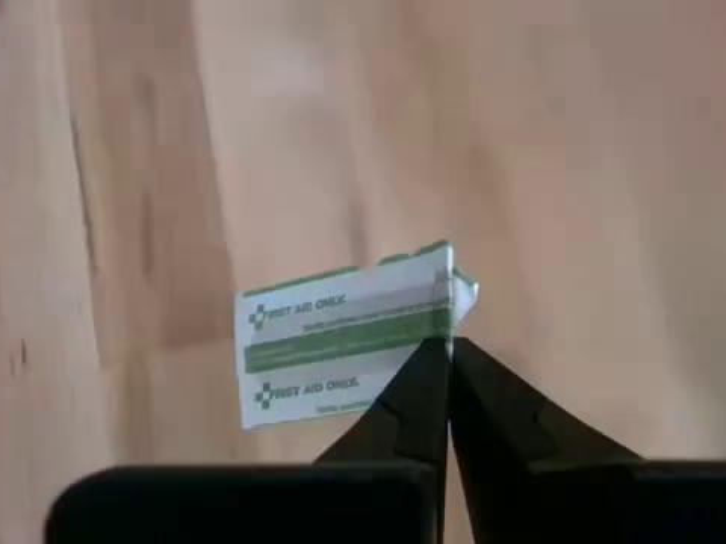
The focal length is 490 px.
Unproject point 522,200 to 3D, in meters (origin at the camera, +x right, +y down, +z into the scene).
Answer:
(0.049, -0.022, 0.147)

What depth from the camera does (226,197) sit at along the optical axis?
0.510 feet

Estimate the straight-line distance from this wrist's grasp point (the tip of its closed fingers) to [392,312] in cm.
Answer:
1.7

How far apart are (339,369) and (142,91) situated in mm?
112

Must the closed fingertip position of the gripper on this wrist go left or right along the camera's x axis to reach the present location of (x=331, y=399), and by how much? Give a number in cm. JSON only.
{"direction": "left", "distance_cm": 2.7}

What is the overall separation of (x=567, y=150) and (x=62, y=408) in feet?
0.563

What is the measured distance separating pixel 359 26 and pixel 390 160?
0.046 metres

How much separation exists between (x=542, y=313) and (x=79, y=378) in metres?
0.139

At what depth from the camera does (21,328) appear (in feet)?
0.511

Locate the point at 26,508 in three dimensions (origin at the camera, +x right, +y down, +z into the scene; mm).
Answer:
(-97, 68, 149)

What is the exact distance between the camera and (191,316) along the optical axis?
0.152 meters

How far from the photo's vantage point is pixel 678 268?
0.461 ft

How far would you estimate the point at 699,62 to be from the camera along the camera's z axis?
5.81 inches

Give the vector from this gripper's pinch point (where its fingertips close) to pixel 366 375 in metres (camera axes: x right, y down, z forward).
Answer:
(-0.019, 0.006, 0.008)

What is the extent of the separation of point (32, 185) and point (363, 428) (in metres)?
0.148

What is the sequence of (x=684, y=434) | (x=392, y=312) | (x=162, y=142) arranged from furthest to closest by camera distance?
(x=162, y=142)
(x=684, y=434)
(x=392, y=312)

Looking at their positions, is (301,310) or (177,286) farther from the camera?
(177,286)

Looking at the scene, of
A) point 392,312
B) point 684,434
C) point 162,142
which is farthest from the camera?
point 162,142

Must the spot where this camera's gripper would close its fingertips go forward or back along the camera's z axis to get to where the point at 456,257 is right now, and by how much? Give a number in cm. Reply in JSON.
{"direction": "forward", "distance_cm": 3.9}

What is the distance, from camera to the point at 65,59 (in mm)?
166

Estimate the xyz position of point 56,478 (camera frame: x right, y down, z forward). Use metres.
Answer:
(-0.089, 0.060, 0.150)

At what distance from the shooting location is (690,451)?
13.4cm

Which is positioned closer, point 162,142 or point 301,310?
point 301,310

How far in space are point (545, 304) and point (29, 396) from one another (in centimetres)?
15.6

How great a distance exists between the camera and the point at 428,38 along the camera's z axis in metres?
0.156

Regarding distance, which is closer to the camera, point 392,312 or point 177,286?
point 392,312

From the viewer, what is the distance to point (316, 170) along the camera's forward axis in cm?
15.4
